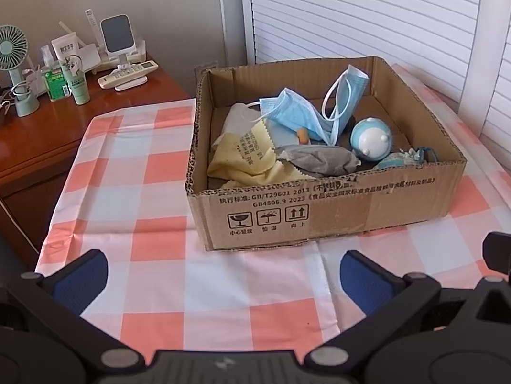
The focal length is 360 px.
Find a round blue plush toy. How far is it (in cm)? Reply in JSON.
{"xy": [370, 137], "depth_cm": 34.6}
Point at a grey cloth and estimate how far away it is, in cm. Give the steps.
Pixel: (314, 159)
Opposite edges: (276, 156), (360, 163)
Apparent span = √((360 − 276)² + (163 − 156)²) = 84 px
Real span ≈ 8.4 cm
Depth = focal length × real span / apparent span = 360 × 8.4 / 84 = 36.0 cm
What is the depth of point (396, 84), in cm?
41.0
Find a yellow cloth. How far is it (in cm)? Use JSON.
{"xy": [245, 161], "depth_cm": 37.9}
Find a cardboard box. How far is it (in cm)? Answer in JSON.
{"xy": [248, 217], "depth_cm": 29.8}
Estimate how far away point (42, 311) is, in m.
0.069
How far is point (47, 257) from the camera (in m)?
0.341
